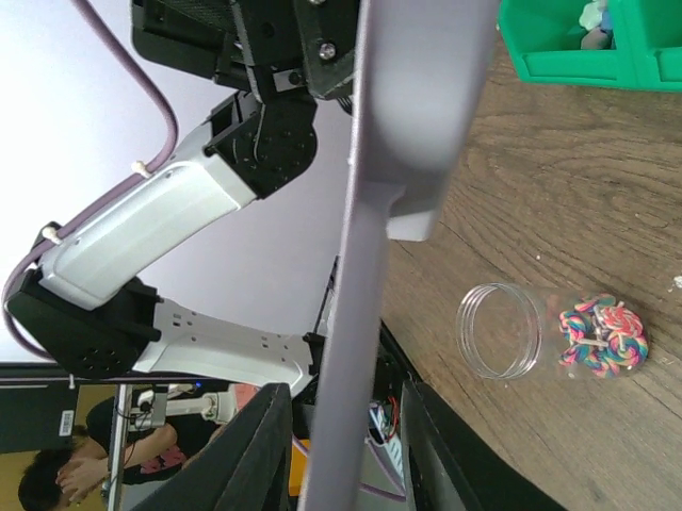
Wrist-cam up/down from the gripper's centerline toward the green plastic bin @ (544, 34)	Up
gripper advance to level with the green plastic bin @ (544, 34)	34.0 cm
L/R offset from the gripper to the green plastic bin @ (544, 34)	Right 17.4 cm
